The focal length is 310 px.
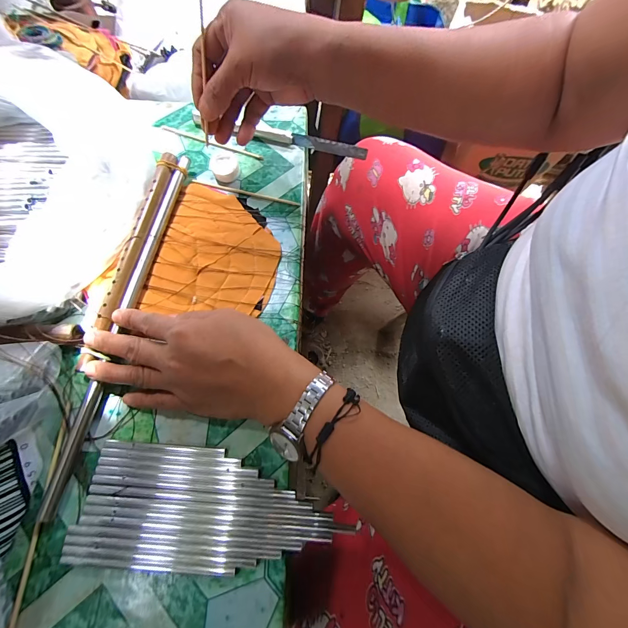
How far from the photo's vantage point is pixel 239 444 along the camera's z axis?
25.4cm

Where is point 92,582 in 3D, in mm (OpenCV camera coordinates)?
(-160, 193, 224)

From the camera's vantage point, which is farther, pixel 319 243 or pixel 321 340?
pixel 321 340

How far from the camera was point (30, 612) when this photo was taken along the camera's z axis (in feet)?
0.717

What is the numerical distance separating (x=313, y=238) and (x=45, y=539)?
1.750 ft

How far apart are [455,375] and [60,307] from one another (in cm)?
36.5

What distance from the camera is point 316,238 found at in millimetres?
596

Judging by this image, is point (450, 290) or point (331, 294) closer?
point (450, 290)

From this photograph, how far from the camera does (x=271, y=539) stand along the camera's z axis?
0.228 meters

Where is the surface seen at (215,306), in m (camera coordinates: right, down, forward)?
(-0.092, -0.007, 0.290)

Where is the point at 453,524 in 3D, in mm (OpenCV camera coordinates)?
(82, 122, 181)

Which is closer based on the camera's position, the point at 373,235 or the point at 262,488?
the point at 262,488

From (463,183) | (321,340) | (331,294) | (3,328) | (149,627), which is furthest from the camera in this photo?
(321,340)

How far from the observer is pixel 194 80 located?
0.891 feet

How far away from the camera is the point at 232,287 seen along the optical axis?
11.64 inches

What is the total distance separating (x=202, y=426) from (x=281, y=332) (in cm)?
10.3

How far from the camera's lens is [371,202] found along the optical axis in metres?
0.436

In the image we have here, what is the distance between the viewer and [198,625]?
8.38 inches

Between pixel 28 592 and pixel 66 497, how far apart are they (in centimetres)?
5.9

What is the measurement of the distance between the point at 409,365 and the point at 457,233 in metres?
0.181

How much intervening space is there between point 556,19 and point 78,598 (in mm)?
567

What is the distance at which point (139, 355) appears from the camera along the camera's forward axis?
0.800 feet

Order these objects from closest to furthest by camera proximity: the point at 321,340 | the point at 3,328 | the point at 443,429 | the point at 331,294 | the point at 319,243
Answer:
the point at 3,328 → the point at 443,429 → the point at 319,243 → the point at 331,294 → the point at 321,340
